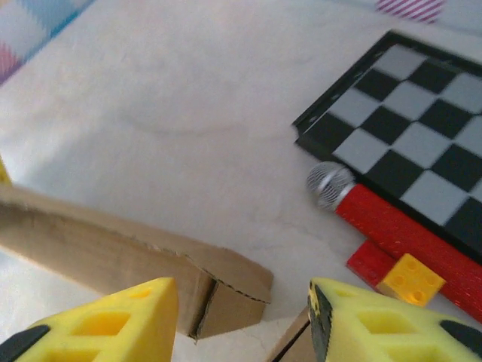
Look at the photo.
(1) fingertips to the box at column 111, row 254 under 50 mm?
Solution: nope
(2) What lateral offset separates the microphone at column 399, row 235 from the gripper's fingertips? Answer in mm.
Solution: 144 mm to the right
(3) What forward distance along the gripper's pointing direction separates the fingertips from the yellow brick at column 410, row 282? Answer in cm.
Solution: about 10.4 cm
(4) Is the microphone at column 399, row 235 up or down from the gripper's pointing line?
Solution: down
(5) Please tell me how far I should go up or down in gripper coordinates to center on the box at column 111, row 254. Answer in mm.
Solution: 46 mm down
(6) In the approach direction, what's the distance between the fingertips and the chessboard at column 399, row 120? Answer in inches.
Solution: about 9.4 in
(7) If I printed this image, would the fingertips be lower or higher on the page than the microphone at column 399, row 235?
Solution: lower
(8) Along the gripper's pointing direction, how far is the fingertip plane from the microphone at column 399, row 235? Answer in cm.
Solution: about 14.9 cm
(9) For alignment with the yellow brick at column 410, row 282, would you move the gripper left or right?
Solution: right
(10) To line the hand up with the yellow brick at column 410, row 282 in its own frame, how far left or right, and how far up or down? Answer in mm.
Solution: 134 mm to the right and 100 mm down
